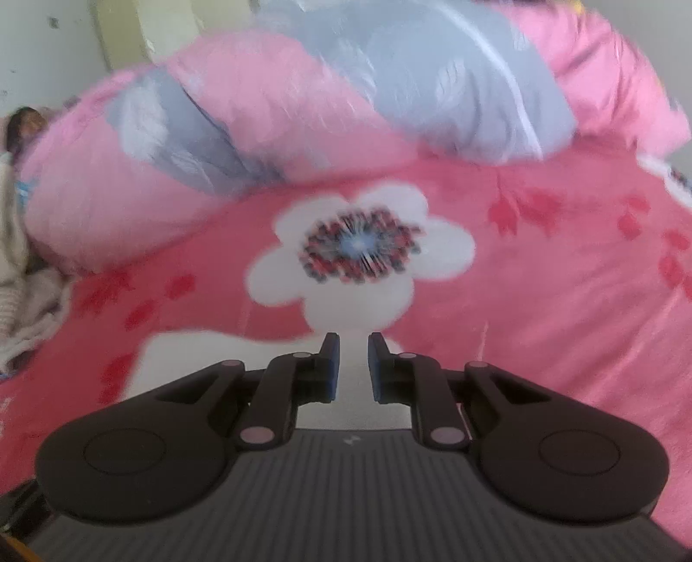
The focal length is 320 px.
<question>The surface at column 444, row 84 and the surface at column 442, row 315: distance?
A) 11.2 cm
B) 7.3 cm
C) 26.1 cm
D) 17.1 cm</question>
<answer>C</answer>
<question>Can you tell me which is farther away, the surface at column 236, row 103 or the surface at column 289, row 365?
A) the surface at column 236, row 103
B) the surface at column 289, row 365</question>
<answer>A</answer>
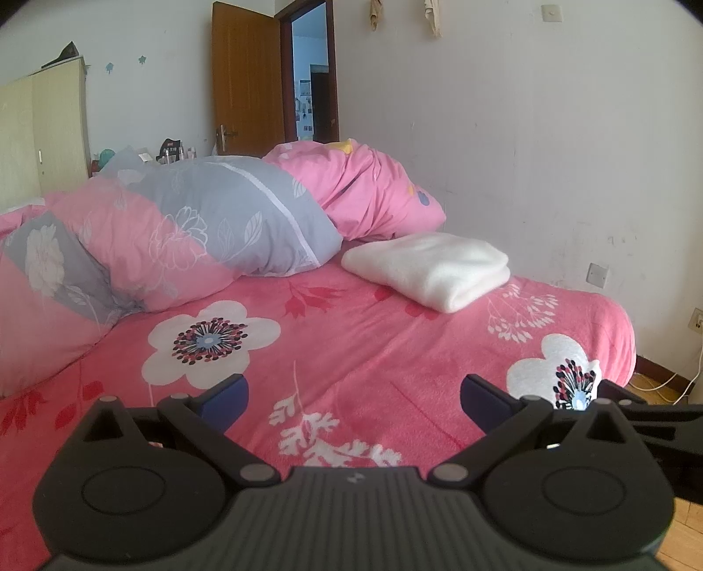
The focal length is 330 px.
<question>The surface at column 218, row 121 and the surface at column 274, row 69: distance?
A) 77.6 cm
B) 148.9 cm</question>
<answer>A</answer>
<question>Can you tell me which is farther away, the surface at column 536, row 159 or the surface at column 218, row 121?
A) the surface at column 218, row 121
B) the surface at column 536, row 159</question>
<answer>A</answer>
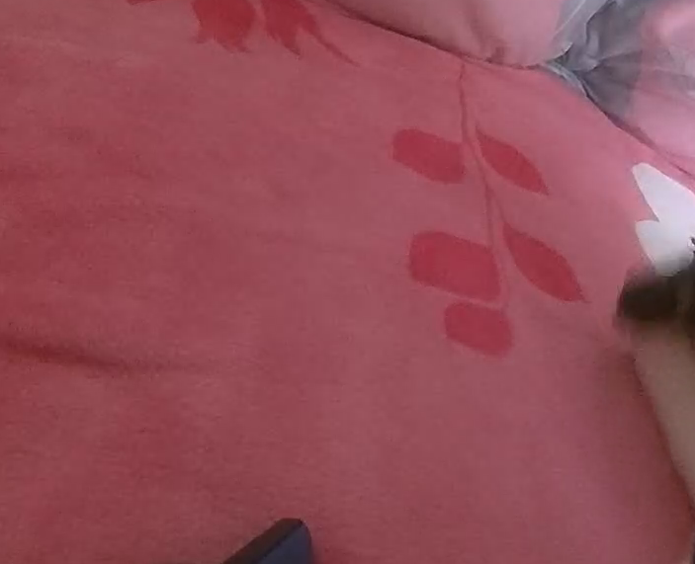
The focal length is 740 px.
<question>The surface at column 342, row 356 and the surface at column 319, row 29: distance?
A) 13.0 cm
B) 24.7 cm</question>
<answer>B</answer>
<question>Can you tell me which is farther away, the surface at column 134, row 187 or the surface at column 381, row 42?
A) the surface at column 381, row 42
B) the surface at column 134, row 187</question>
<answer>A</answer>
